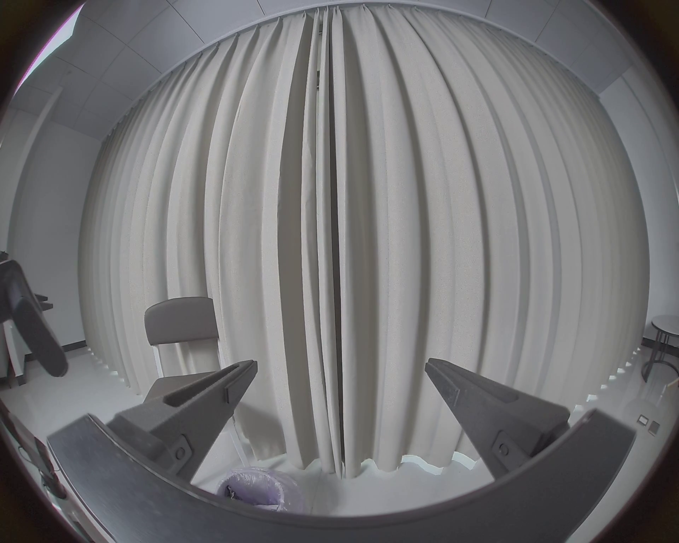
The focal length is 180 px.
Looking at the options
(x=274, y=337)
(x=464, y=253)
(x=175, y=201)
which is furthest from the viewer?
(x=175, y=201)

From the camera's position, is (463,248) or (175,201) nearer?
(463,248)

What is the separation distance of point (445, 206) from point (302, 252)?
1.552 feet

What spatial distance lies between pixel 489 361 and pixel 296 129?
3.550ft

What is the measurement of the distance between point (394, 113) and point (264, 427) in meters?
1.351

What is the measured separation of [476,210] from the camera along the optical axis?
0.458m

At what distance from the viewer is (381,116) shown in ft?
1.744

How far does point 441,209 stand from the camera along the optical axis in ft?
1.717

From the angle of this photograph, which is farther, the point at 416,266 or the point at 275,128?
the point at 275,128

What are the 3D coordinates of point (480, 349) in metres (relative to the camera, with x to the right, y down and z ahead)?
(0.462, 0.252, 0.474)

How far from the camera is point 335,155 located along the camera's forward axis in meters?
0.542

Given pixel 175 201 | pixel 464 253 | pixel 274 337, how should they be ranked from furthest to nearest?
pixel 175 201 > pixel 274 337 > pixel 464 253

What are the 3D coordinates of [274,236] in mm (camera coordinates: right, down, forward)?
(-199, -111, 549)

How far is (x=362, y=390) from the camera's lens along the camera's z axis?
553 mm

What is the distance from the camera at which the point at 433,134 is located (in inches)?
20.01

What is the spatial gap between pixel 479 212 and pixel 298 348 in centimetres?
72.6

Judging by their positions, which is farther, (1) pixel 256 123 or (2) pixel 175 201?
(2) pixel 175 201

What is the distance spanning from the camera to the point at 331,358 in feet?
1.676

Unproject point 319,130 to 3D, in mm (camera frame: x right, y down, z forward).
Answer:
(-64, -468, 515)

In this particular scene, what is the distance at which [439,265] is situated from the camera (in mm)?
535

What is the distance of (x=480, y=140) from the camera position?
1.527 ft

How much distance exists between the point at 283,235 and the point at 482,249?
23.97 inches

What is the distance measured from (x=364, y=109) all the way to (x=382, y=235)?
1.697ft
